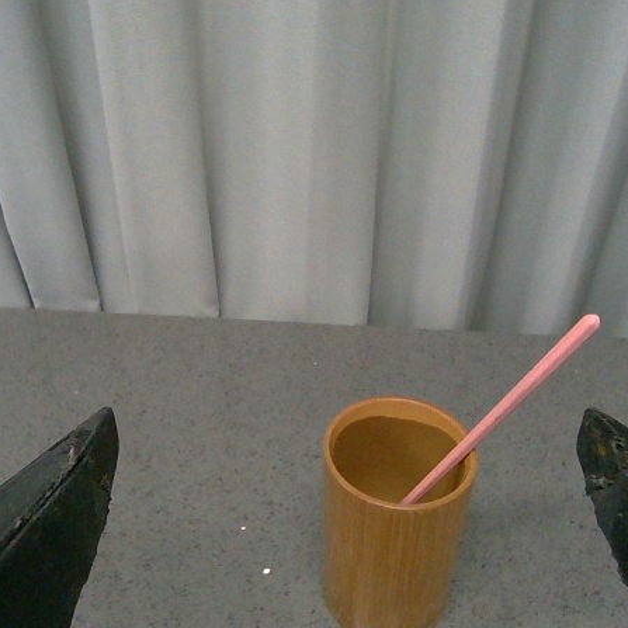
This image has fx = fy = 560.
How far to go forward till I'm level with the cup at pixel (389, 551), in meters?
Around 0.111 meters forward.

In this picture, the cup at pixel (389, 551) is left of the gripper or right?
Right, that's it.

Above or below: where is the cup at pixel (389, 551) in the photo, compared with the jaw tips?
In the photo, the cup at pixel (389, 551) is below the jaw tips.

